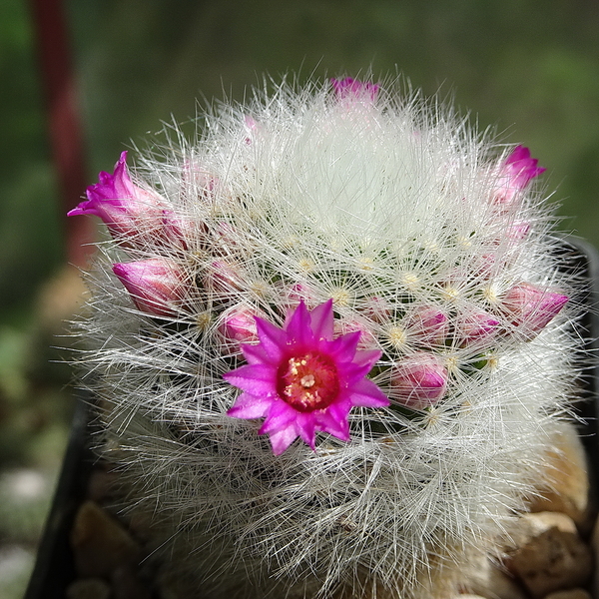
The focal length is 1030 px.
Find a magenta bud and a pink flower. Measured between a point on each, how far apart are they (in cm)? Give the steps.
Magenta bud: pixel (129, 209), depth ~ 11.2 cm
Pink flower: pixel (303, 377), depth ~ 9.6 cm
Difference in the image plane ~ 2.6 cm
Depth difference = 11.2 - 9.6 = 1.6 cm
Total distance = sqrt(difference in the image plane**2 + depth difference**2) = sqrt(2.6**2 + 1.6**2) = 3.1 cm
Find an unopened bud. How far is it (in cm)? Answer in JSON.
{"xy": [152, 285], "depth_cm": 10.6}
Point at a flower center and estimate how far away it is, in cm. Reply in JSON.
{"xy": [307, 381], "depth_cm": 9.6}
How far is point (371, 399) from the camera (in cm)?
9.3
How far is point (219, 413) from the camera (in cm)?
10.4
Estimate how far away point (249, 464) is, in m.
0.106
